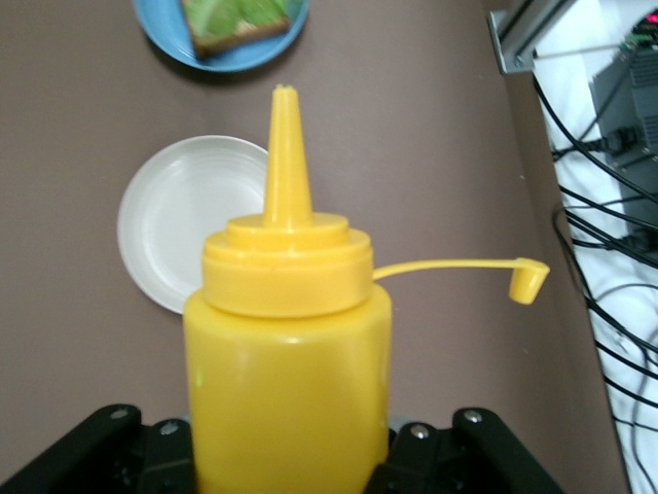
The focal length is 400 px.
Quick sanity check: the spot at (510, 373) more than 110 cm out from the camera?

no

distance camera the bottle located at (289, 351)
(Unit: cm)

Maybe 7.7 cm.

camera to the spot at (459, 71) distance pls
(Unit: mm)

Maybe 486 mm.

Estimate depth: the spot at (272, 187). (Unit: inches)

Roughly 3.4 in.

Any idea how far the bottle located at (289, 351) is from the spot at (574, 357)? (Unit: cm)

It comes to 48.9 cm.

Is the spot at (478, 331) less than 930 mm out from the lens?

yes

